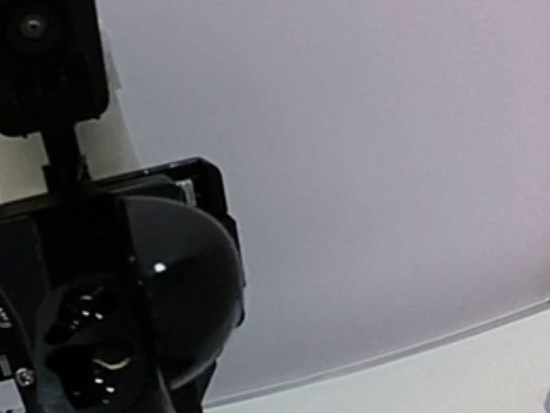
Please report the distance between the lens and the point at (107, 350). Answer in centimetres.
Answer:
About 8.9 cm
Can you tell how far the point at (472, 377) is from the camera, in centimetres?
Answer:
About 61.1 cm
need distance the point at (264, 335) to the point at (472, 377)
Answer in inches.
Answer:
About 10.2 in
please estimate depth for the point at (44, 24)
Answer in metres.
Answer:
About 0.134 m
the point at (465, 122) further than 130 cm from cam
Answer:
No
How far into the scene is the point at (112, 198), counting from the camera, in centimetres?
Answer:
About 16.6 cm
